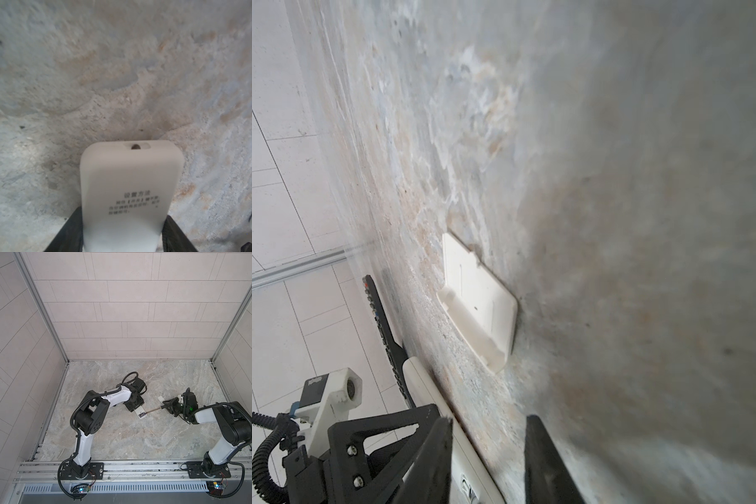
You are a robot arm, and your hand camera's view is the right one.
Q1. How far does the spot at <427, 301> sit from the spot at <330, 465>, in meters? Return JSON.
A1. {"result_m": 0.123}

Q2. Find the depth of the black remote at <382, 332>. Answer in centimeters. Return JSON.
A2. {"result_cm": 34.4}

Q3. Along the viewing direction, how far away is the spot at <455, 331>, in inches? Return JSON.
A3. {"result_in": 6.1}

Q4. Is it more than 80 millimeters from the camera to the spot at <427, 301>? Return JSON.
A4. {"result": true}

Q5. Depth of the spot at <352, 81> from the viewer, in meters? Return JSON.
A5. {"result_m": 0.174}

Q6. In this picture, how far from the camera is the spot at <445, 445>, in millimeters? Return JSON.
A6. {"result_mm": 74}

